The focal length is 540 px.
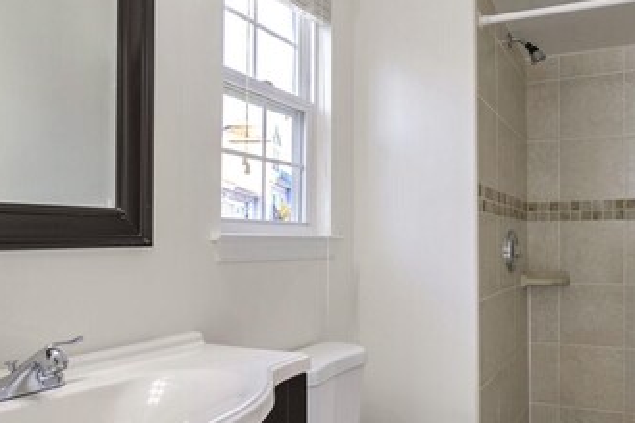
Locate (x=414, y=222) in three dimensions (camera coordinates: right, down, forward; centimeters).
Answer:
(36, 4, 196)

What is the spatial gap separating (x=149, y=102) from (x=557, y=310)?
222 centimetres

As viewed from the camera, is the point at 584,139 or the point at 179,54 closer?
the point at 179,54

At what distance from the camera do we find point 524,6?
2239 millimetres

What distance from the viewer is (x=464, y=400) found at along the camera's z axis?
1836 mm

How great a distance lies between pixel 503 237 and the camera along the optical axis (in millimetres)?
2229

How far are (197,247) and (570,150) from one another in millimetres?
2057

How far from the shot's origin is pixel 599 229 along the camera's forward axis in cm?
257

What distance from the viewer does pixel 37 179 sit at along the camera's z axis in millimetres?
1130

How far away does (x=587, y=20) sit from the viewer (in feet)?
7.42

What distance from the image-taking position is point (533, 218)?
274 centimetres

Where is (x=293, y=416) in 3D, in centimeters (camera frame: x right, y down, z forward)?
(-5, 43, 112)

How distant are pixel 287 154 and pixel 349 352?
72 cm

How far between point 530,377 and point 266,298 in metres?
1.74

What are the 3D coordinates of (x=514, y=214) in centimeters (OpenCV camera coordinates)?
(93, 2, 244)

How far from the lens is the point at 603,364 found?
2509mm

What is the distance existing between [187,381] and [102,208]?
0.42m

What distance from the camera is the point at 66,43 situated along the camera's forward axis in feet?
3.96

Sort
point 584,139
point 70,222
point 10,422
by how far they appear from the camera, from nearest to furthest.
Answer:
1. point 10,422
2. point 70,222
3. point 584,139

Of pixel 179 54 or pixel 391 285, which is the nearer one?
pixel 179 54

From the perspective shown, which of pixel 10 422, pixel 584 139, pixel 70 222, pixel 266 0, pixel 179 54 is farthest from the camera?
pixel 584 139

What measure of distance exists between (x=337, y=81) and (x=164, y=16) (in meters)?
0.79
